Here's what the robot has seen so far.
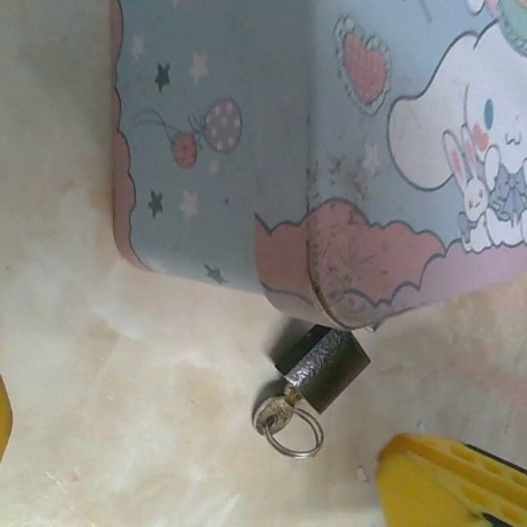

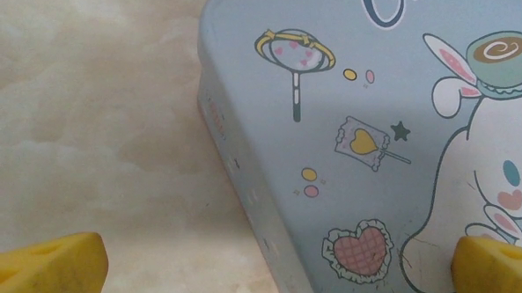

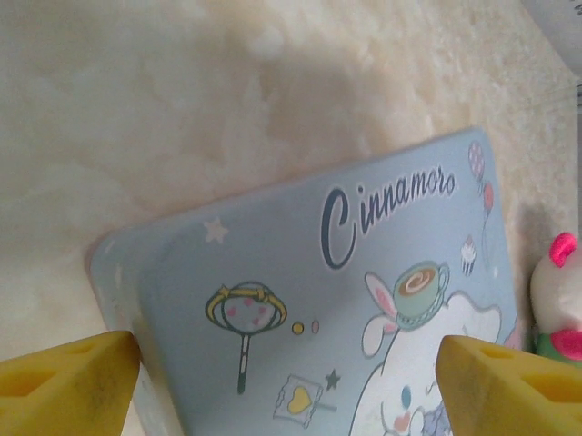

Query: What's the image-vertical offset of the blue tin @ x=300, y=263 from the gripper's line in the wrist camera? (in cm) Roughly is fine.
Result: 2 centimetres up
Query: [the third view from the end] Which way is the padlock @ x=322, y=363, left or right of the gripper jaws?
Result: Right
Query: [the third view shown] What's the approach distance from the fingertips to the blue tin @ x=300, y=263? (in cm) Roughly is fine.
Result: 1 centimetre
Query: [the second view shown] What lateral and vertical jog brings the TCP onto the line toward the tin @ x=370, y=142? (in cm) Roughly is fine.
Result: 2 centimetres right and 3 centimetres up
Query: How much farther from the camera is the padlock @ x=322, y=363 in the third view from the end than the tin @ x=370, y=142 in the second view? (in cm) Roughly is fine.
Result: 10 centimetres
